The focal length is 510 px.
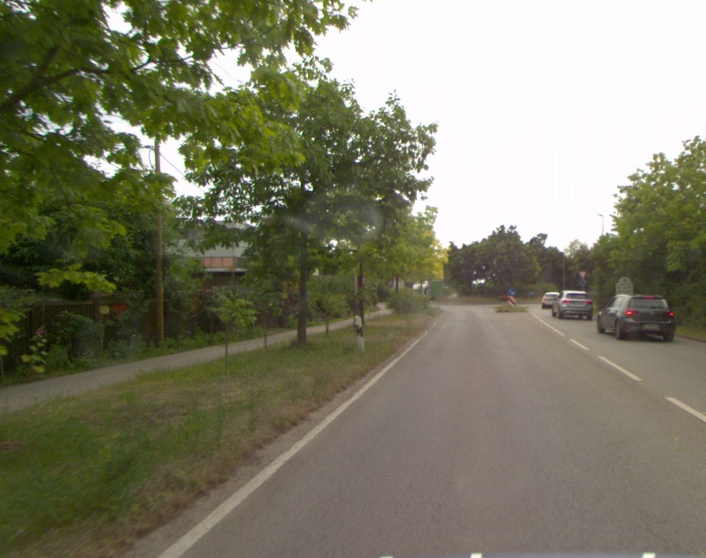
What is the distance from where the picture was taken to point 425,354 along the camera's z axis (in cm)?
1358

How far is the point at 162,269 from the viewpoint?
1757cm

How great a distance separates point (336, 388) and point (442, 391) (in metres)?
1.73

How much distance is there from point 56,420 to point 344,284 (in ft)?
122

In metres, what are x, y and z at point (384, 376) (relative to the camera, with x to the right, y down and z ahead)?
(0.75, 1.95, 10.30)

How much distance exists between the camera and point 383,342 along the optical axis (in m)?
16.0

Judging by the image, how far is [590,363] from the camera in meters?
10.5

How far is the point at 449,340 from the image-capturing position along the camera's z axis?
16.9 metres

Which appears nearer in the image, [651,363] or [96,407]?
[96,407]

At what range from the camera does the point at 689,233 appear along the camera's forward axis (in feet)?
66.3

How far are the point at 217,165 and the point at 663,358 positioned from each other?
10.9m

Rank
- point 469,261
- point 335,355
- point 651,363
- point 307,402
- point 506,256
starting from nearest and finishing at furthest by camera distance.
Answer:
point 307,402
point 651,363
point 335,355
point 506,256
point 469,261

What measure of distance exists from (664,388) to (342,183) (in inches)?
340

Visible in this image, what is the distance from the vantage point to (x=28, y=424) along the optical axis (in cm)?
803

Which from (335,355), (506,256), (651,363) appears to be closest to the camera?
(651,363)

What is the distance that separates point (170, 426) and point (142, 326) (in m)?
11.0

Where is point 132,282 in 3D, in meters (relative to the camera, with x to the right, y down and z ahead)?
(-6.47, 0.17, 18.16)

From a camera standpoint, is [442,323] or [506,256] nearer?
[442,323]

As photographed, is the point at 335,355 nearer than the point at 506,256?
Yes

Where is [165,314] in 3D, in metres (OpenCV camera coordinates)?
(-5.61, 1.18, 18.27)

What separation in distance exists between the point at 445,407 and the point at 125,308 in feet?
39.3

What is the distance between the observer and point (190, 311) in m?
18.8

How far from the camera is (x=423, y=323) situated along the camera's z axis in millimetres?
25188
